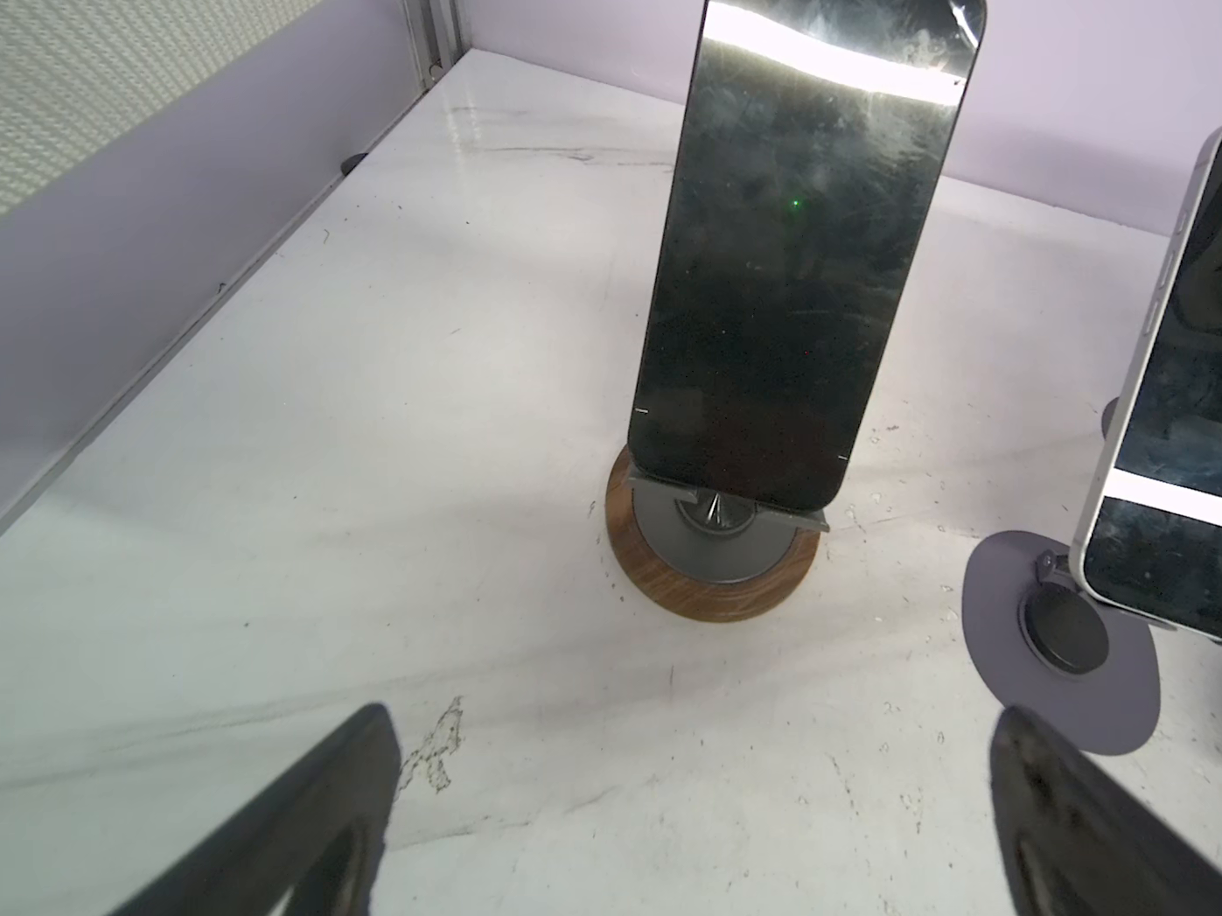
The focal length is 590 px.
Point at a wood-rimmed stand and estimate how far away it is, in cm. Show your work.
Location: (717, 556)
Edge pixels: (606, 515), (798, 584)
Size in the image = sqrt((798 - 606)^2 + (584 - 515)^2) = 204 px
Actual size ≈ 8.3 cm
Distance from the camera = focal length * actual size / size in the image = 590 * 8.3 / 204 = 24.0 cm
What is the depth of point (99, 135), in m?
0.144
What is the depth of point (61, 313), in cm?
27.2
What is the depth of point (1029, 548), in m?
0.271
